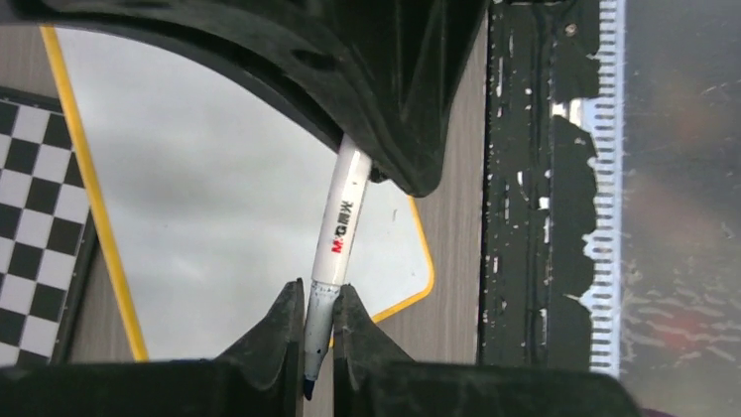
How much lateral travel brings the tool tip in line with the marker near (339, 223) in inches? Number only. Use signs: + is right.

+0.3

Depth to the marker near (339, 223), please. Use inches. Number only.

4.8

